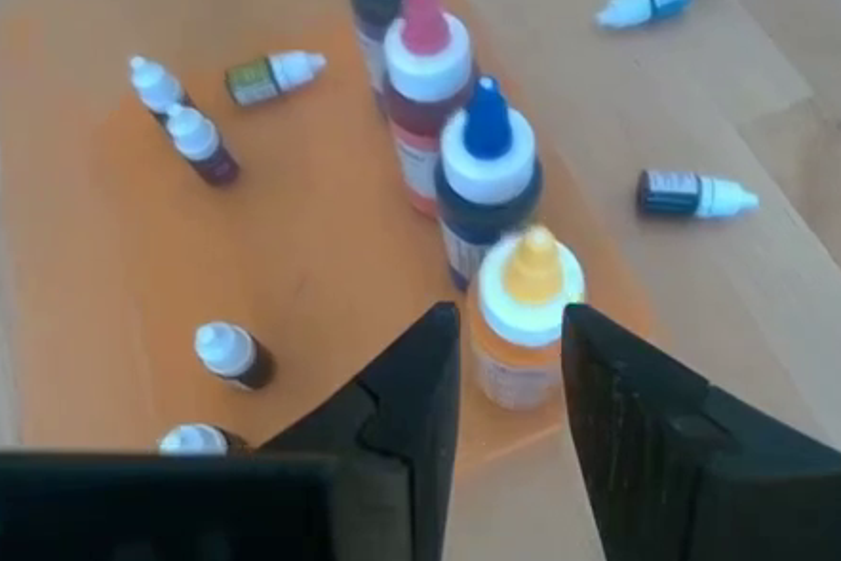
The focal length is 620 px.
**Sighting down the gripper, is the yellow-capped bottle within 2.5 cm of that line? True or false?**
True

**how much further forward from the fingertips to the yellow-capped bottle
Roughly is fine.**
5 cm

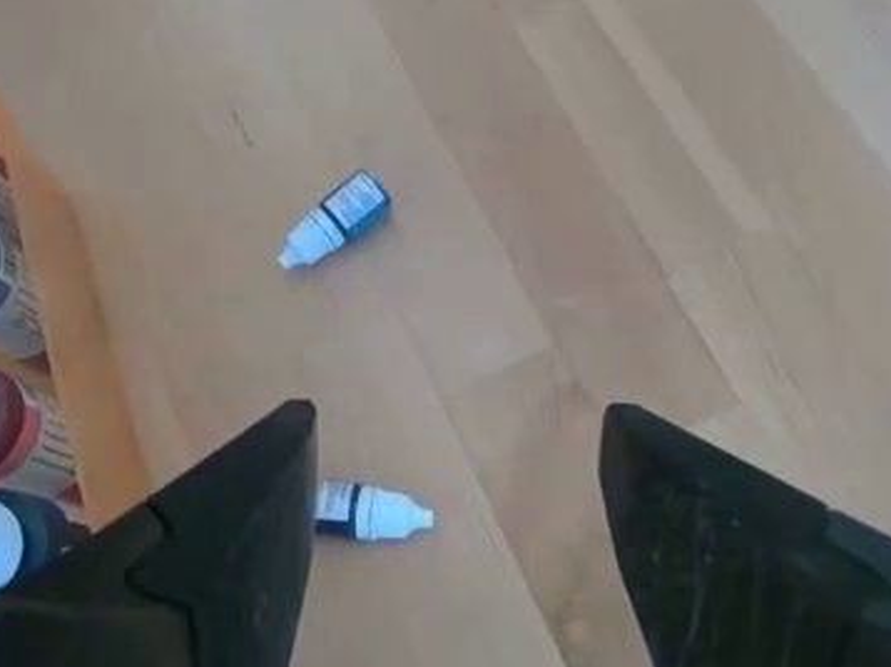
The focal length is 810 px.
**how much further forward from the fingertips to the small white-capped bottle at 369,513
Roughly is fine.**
13 cm

